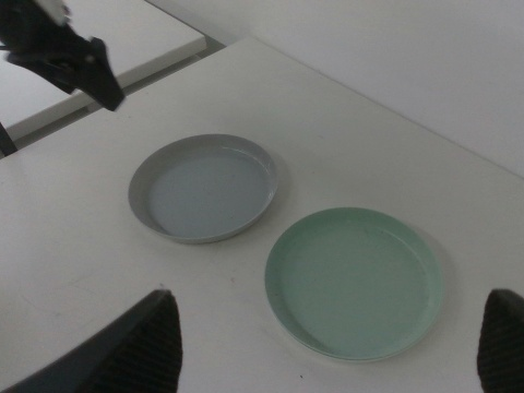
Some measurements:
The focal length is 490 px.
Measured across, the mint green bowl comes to 0.188 m.
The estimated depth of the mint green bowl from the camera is 0.538 m.
